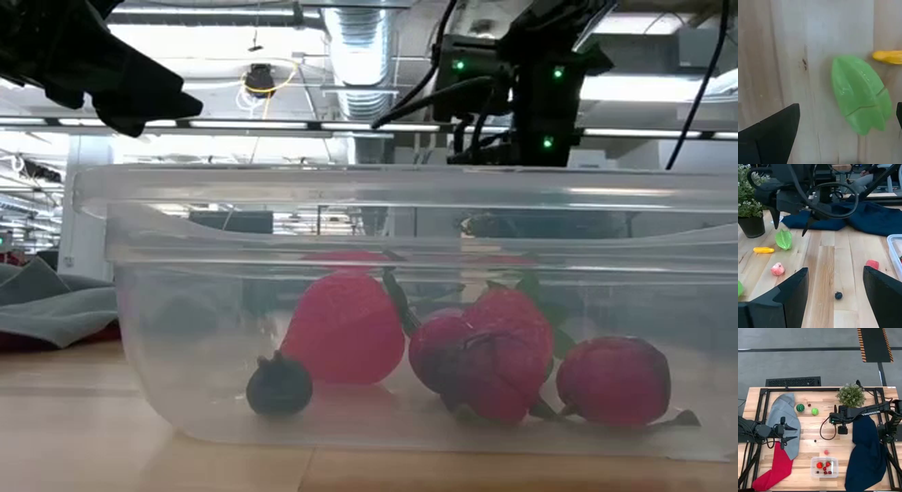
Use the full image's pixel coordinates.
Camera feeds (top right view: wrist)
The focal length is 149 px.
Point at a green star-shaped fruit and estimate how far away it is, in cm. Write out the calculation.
Location: (861, 93)
Edge pixels: (847, 55), (873, 127)
Span in pixels = √((873 - 847)² + (127 - 55)²) = 77 px
Physical span ≈ 7.0 cm
Depth = focal length × physical span / span in pixels = 149 × 7.0 / 77 = 13.5 cm
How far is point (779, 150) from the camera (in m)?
0.076
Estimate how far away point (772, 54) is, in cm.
12.8
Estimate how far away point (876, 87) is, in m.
0.135
